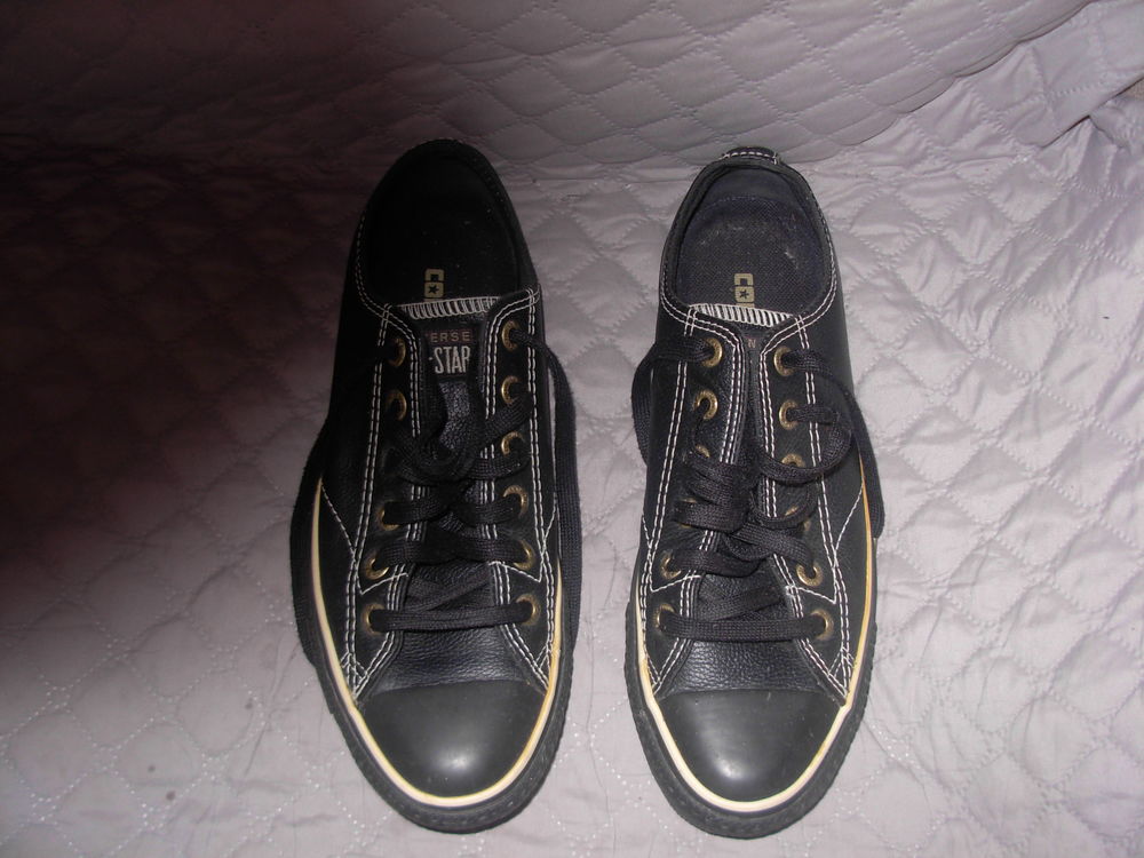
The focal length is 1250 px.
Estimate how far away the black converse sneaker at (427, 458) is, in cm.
52.6
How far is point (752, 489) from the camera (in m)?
0.479
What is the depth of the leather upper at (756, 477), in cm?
52.6
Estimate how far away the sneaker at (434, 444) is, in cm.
52.6
